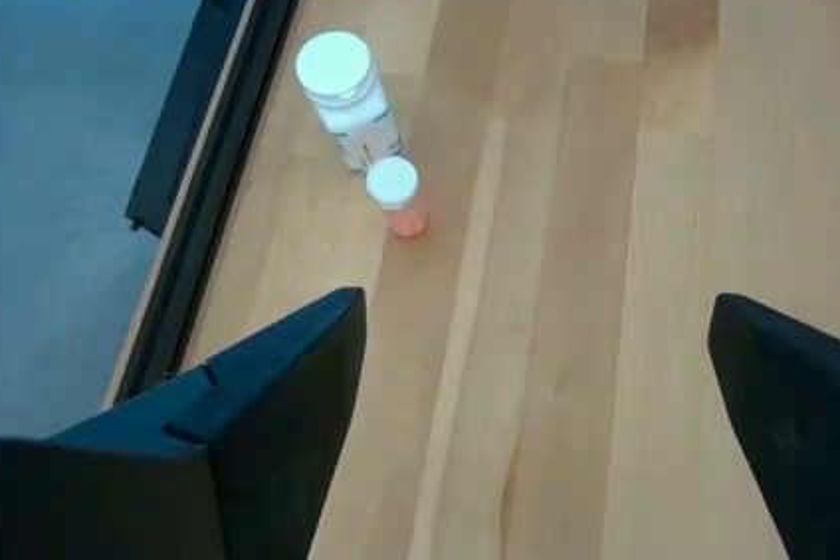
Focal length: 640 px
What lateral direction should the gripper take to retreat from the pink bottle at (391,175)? right
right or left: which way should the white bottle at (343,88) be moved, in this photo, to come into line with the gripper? right
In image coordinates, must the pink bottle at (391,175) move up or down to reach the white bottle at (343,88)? up
